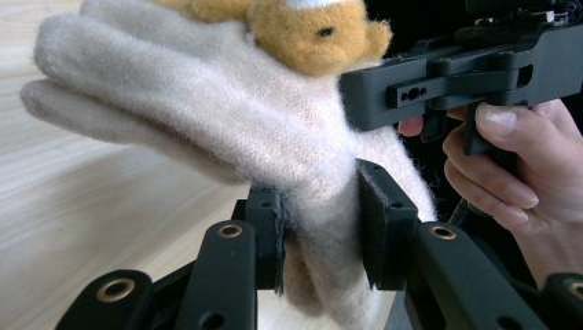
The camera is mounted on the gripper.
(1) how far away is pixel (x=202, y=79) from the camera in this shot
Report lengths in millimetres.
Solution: 106 millimetres
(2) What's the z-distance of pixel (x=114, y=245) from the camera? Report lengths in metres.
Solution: 0.200 metres
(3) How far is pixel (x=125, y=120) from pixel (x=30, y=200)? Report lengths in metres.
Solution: 0.133 metres
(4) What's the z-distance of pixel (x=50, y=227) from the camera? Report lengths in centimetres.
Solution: 18.4 centimetres
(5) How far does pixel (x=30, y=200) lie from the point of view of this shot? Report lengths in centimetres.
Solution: 18.4 centimetres
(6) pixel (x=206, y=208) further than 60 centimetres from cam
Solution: no
